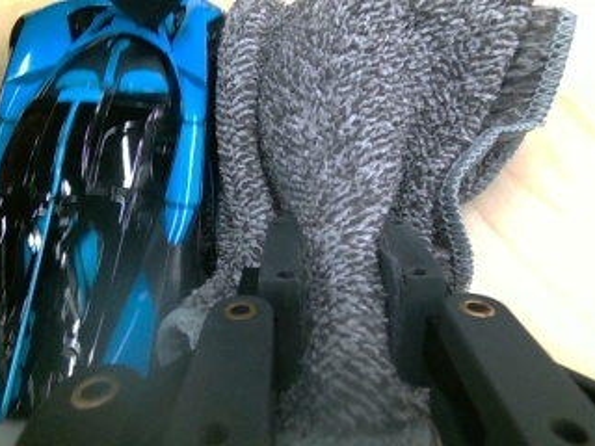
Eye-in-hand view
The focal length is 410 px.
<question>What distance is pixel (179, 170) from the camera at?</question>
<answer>107 mm</answer>
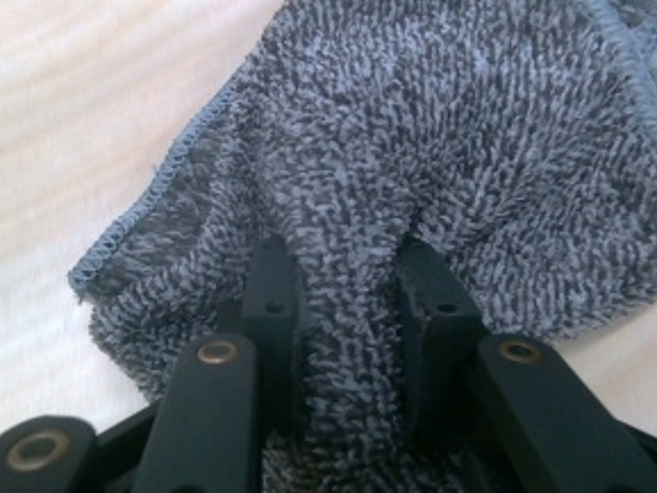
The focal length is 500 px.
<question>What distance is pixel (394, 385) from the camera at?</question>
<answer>78 mm</answer>
